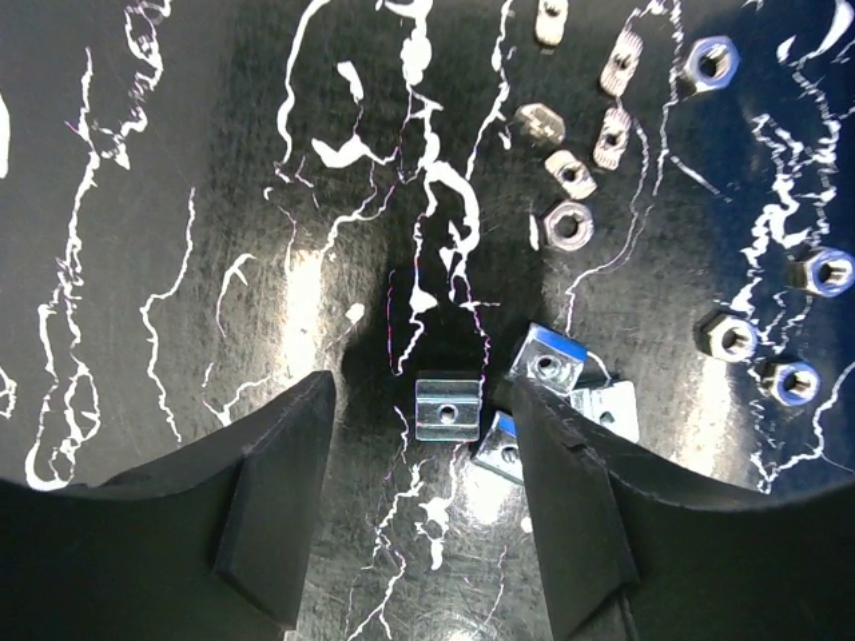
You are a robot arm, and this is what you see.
Which way — left or right — should the gripper slide to line up with the silver nut at 711,66? right
If the gripper's fingertips can go 11 inches, is the small hex nut at 823,273 too far away to reach in a straight line? no
In screen terms, is the silver nut at 711,66 up or down from the small hex nut at 823,273? up
Can you tell me whether moving the gripper 2 inches forward would leave its fingertips short of the silver nut at 711,66? yes
